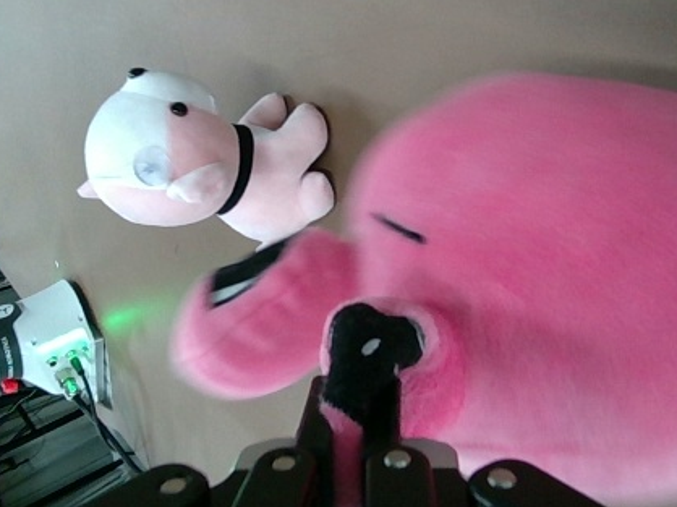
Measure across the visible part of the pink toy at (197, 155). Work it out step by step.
True span ~ 17.7 cm
Opposite edges: (88, 137), (326, 176)
Span in the image = sqrt((326 - 88)**2 + (176 - 137)**2) = 241 px
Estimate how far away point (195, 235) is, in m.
0.734
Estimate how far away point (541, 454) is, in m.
0.172
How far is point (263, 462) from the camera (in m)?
0.117
